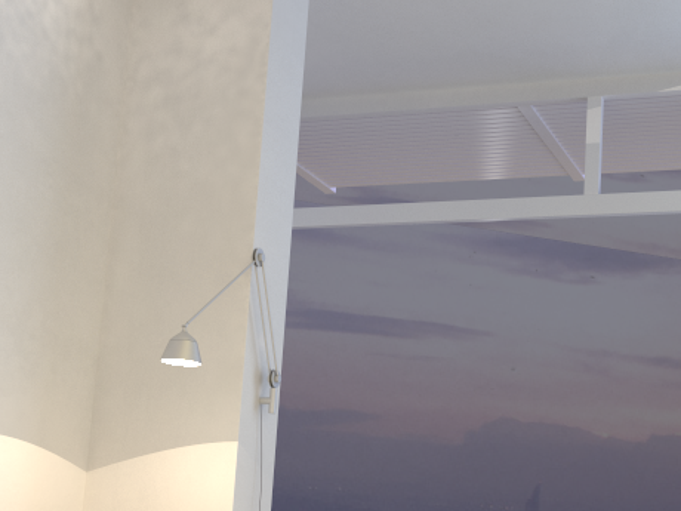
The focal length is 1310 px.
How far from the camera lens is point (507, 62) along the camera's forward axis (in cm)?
777

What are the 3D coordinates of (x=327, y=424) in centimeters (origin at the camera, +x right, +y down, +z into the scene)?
(-12, 156, 1209)

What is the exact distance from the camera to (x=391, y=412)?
12293mm

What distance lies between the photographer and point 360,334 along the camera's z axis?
1237 centimetres

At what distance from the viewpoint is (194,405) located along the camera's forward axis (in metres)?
5.48

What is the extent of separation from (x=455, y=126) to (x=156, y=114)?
3.17 meters

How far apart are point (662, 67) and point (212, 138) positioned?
313 cm

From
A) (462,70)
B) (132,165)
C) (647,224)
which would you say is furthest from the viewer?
(647,224)

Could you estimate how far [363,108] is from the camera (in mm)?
8464

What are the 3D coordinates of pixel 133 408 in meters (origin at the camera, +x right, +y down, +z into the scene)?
(-0.87, 0.65, 5.59)

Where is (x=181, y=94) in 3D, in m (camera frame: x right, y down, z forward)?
(-0.69, -0.70, 5.88)

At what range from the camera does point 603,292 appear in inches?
520

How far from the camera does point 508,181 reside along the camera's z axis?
1364 cm

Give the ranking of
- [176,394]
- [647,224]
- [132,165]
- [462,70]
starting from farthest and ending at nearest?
[647,224]
[462,70]
[132,165]
[176,394]

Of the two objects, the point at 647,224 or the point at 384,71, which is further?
the point at 647,224

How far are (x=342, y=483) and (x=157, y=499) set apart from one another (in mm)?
6710

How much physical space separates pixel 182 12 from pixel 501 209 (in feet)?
8.81

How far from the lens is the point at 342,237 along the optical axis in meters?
12.5

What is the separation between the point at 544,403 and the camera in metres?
12.8

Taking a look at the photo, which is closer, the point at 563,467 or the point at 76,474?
the point at 76,474

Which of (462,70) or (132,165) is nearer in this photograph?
(132,165)

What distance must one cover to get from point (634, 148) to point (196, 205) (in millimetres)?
4082

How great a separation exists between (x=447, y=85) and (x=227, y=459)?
3576 mm
